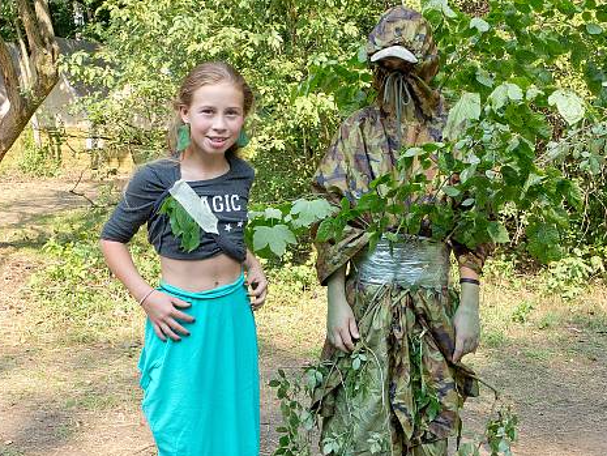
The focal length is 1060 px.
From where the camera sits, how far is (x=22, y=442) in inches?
207

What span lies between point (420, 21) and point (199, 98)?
2.74 feet

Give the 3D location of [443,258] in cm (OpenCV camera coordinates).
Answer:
(50, 11, 375)

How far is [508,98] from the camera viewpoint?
10.3 feet

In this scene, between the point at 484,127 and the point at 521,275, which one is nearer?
the point at 484,127

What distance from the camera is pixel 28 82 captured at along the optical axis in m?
9.48

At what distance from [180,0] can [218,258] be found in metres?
5.83

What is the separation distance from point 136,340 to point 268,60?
2674mm

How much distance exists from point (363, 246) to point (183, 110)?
791mm

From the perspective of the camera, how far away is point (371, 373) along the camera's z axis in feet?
11.9

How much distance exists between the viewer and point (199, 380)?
130 inches

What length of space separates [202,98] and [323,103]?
5017 millimetres

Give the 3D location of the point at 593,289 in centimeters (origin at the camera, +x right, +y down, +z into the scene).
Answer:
(242, 51, 874)

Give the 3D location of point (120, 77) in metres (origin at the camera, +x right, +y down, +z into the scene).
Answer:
(-1.60, -1.31, 9.34)

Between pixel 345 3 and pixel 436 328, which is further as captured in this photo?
pixel 345 3

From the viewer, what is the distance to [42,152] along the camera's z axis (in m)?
19.5

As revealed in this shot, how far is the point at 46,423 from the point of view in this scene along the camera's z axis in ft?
18.2

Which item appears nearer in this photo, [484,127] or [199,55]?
[484,127]

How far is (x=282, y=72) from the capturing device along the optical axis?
8.52m

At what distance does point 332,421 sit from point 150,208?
3.45 feet

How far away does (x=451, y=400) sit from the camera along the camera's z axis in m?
3.69
